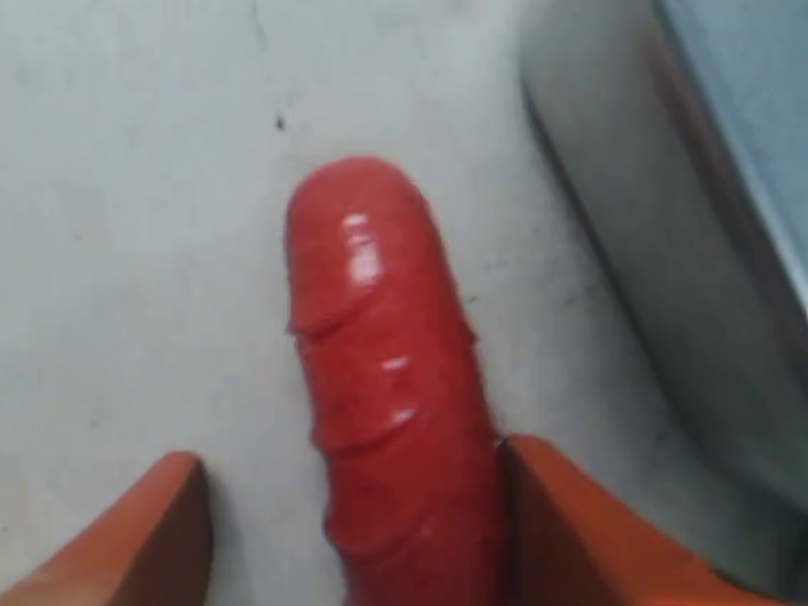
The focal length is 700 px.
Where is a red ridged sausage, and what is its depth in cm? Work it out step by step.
Pixel: (404, 434)
Endpoints: (314, 438), (486, 408)
Apparent size = √((486 - 314)² + (438 - 408)²) = 175 px
Real size ≈ 2.7 cm
Depth = focal length · real size / apparent size = 700 · 2.7 / 175 = 10.8 cm
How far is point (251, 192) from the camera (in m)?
0.132
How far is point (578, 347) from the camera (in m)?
0.140
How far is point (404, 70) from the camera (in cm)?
13.5
